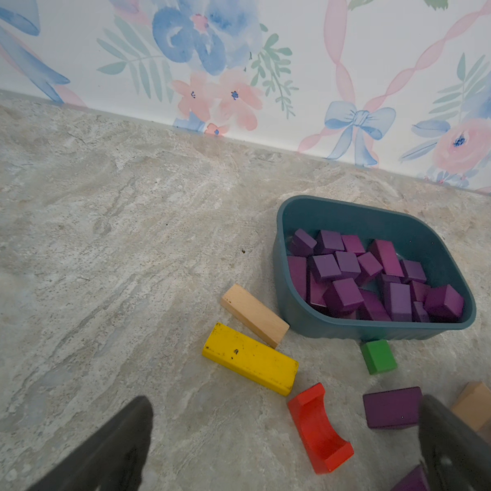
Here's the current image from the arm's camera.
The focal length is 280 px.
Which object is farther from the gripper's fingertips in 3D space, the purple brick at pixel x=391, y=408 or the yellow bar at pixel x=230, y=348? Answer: purple brick
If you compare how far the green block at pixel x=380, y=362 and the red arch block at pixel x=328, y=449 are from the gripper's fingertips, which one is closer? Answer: red arch block
